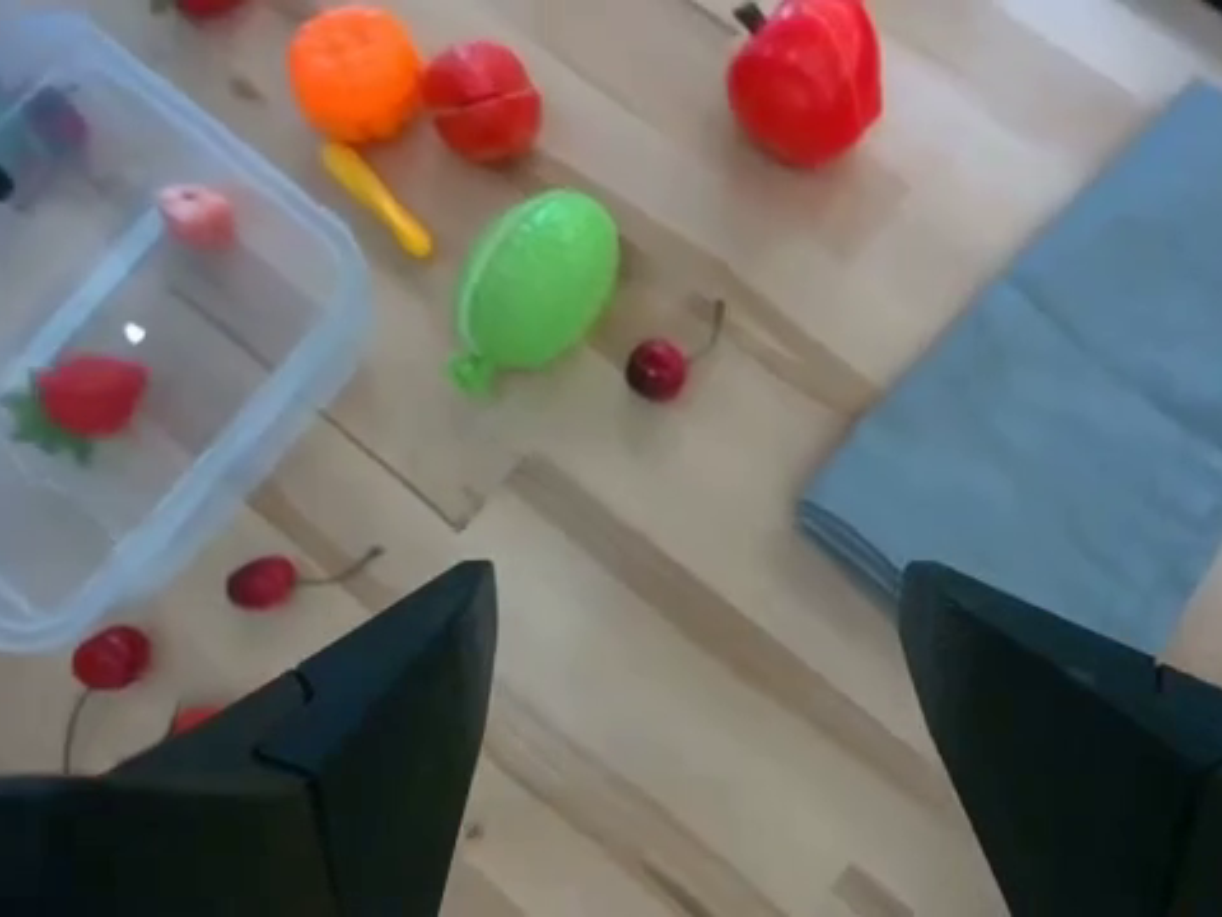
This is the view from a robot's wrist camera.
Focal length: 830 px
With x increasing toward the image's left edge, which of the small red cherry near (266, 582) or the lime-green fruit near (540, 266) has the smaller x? the lime-green fruit
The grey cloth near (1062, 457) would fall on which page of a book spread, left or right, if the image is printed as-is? right
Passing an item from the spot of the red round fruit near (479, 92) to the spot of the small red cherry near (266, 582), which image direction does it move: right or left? left
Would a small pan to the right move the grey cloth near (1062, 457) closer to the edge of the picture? no
